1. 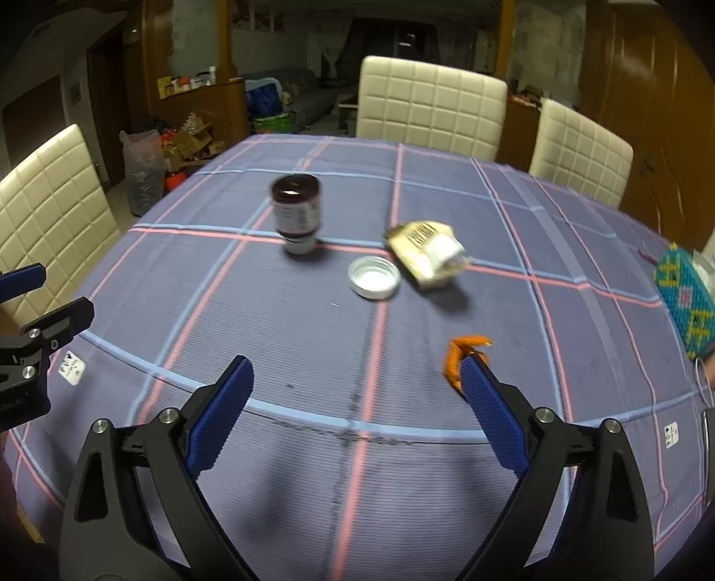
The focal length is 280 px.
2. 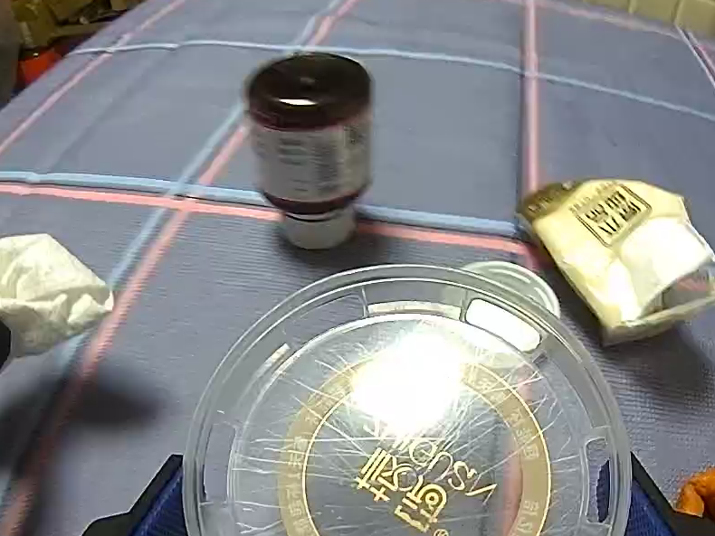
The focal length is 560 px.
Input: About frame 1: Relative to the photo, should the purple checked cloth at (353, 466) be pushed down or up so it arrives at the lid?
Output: Up.
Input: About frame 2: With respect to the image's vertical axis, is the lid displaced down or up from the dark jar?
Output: Down.
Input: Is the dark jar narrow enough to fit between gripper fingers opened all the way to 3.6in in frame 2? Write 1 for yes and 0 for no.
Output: 1
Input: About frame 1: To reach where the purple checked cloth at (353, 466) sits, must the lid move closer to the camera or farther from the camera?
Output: Closer.
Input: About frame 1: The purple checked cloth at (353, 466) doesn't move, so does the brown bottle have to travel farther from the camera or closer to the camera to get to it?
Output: Closer.
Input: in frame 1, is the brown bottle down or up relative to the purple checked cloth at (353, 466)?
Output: Up.
